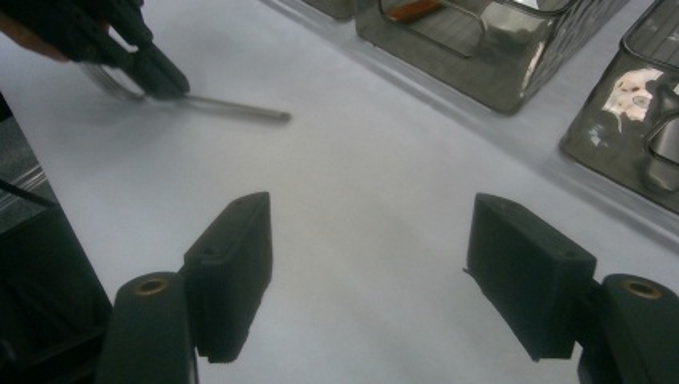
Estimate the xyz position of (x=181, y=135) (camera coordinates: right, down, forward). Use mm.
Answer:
(-121, -44, 268)

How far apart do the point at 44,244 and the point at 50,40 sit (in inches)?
7.34

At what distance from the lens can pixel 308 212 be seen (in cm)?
22.1

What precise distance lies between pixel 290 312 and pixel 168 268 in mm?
84

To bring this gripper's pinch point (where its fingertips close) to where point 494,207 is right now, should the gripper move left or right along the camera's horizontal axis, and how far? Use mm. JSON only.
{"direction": "right", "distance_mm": 31}

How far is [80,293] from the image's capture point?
0.25 m

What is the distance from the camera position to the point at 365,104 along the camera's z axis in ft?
0.85

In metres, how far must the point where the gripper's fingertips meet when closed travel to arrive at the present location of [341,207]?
0.11

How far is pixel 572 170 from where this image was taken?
0.21 metres

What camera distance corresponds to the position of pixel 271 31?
1.047 ft

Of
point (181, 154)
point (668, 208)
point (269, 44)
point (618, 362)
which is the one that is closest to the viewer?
point (618, 362)

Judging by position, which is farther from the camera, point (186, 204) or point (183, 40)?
point (183, 40)

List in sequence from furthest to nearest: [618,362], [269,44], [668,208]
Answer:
1. [269,44]
2. [668,208]
3. [618,362]

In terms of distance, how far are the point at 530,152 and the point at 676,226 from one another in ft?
0.27

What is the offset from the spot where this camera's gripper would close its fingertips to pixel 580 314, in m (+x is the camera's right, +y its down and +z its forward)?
(0.039, 0.018, -0.044)

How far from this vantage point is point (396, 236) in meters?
0.21

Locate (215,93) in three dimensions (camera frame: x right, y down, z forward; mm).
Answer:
(-102, -81, 287)

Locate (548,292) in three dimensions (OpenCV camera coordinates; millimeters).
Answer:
(42, 20, 70)

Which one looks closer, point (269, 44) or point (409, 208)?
point (409, 208)

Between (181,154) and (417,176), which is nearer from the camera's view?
(417,176)

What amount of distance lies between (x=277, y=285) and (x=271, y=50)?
209 millimetres

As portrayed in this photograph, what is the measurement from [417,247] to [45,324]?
0.26m

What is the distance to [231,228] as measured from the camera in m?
0.08

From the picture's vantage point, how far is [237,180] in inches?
9.45

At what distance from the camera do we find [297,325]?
0.19 meters

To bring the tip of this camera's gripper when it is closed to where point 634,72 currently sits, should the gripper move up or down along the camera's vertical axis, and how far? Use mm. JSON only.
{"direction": "up", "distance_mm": 61}

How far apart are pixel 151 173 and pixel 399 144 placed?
0.18 meters
